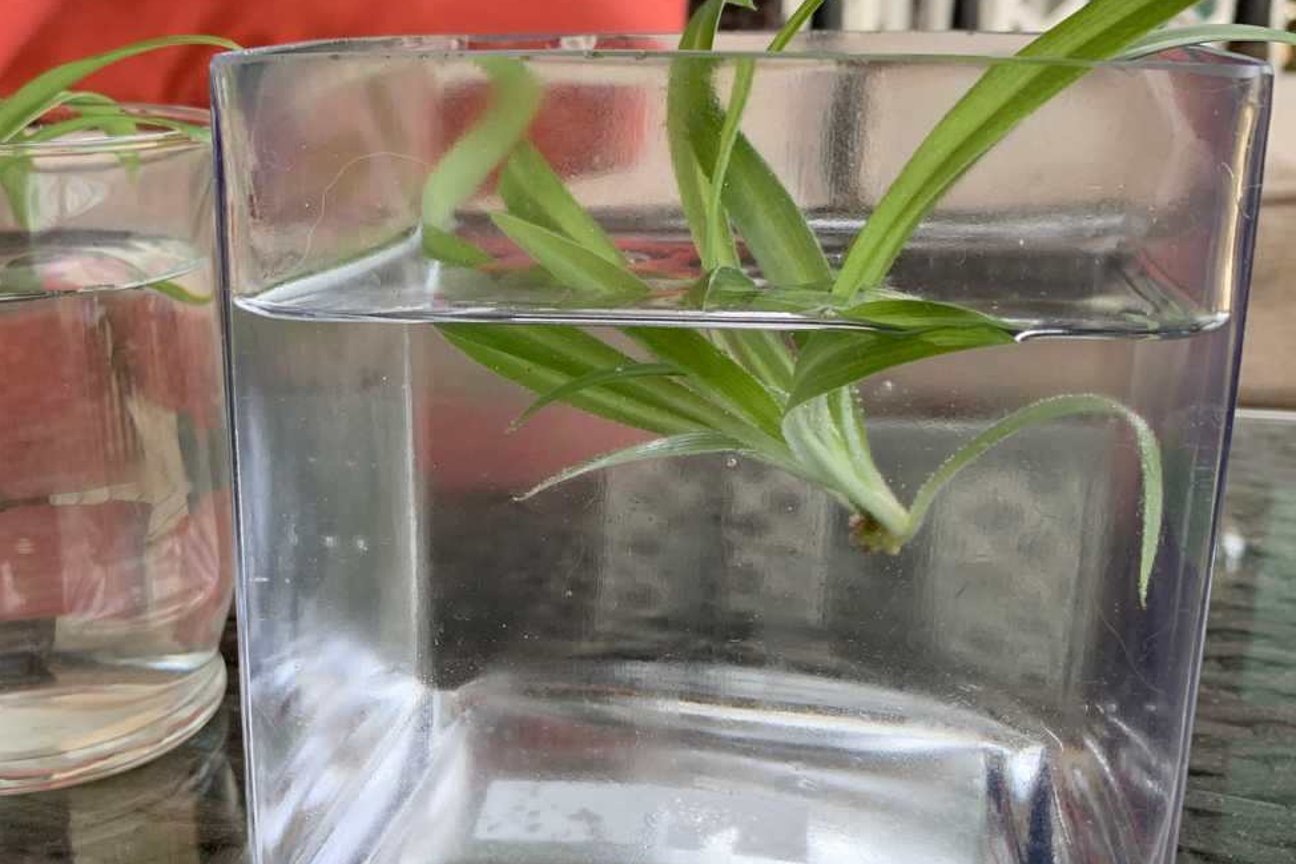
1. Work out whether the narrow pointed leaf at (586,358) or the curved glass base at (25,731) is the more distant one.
The curved glass base
